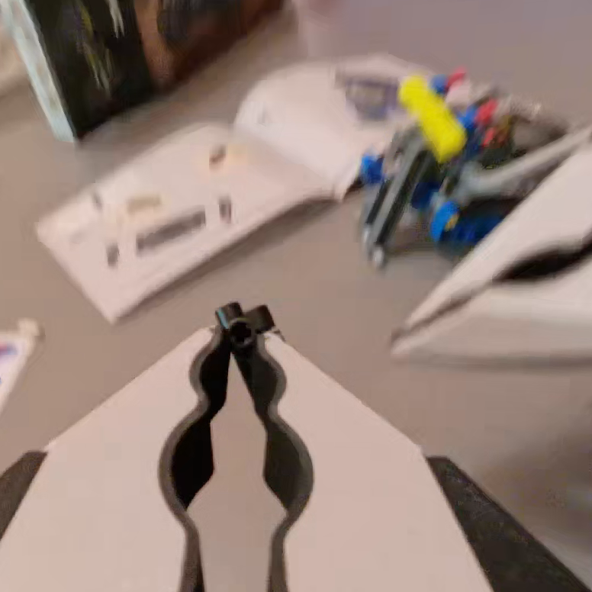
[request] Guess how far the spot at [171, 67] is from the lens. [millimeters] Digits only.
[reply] 454
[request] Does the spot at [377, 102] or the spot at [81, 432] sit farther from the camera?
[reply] spot at [377, 102]
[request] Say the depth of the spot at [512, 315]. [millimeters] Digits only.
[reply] 146
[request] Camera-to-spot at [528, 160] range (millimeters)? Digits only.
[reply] 270
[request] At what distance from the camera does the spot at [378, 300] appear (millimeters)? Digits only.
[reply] 276
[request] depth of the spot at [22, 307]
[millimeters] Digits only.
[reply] 294
